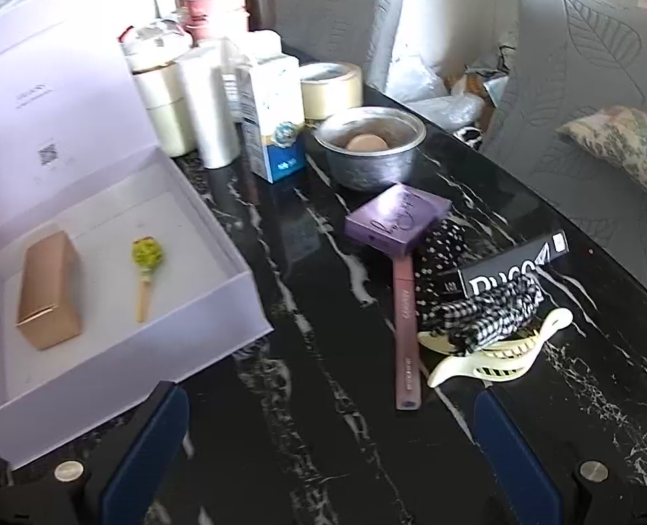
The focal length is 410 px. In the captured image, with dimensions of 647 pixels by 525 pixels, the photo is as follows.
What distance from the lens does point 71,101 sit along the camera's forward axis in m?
0.34

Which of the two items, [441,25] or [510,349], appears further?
[441,25]

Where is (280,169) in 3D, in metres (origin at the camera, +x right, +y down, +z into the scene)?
(-0.043, -0.093, 0.399)

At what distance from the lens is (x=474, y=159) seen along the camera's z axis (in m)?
0.41

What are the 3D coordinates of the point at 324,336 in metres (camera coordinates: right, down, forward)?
(0.000, 0.049, 0.269)

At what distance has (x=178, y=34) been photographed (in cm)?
37.3

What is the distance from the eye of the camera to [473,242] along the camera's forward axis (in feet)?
1.05

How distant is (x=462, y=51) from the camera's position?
6.667ft

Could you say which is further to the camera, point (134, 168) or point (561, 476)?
point (134, 168)

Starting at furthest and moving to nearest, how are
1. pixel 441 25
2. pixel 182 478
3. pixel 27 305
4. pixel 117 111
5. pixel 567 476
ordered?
pixel 441 25, pixel 117 111, pixel 27 305, pixel 182 478, pixel 567 476

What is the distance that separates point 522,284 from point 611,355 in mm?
88

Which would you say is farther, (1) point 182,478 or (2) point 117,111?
(2) point 117,111

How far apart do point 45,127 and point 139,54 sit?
12.7cm

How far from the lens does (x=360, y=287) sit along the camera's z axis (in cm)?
29.7

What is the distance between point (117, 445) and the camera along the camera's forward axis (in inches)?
3.01

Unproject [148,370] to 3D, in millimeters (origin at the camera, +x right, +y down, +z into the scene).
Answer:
(-109, 67, 230)

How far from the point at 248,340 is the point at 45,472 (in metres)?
0.18

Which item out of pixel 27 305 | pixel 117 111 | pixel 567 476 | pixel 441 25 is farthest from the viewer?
pixel 441 25

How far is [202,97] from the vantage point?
1.247ft

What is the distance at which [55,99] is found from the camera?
0.34m

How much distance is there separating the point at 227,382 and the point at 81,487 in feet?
0.63

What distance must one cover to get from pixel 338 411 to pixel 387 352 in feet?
0.17

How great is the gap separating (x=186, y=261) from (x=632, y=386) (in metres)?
0.36
